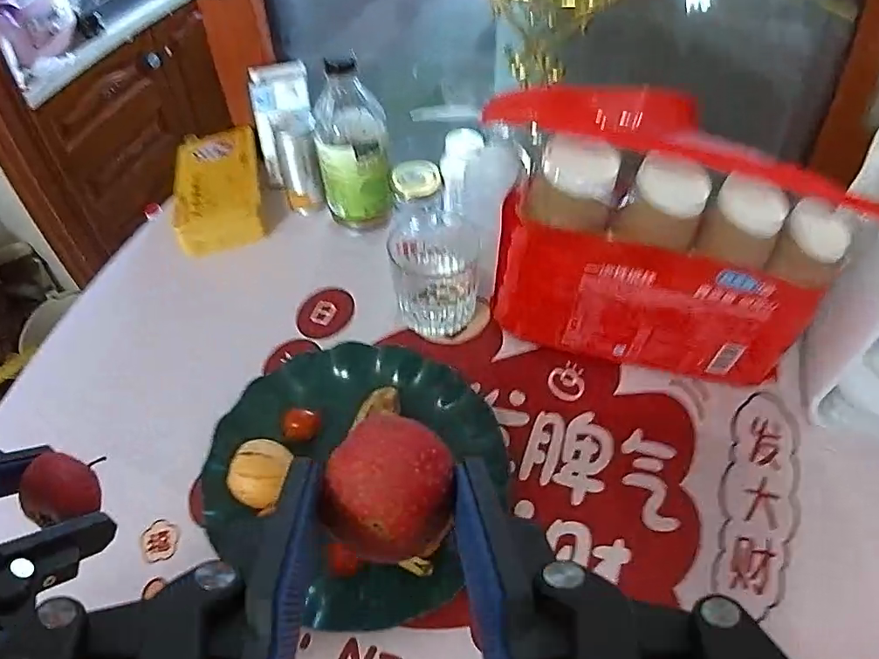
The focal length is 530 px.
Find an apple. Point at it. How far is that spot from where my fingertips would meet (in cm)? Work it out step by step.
Where the fingertips would meet: at (390, 481), depth ≈ 12.9 cm
Apple: at (386, 496), depth ≈ 10.8 cm
Forward = object depth - fingertip depth = 10.8 - 12.9 = -2.1 cm
Right of the fingertips ≈ -0.1 cm
Down from the fingertips ≈ -0.3 cm
Distance = sqrt(forward^2 + right^2 + down^2) = sqrt((-2.1)^2 + (-0.1)^2 + (-0.3)^2) = 2.1 cm
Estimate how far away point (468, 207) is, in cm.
48.9
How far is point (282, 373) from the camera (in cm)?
45.3
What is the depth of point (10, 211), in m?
1.195
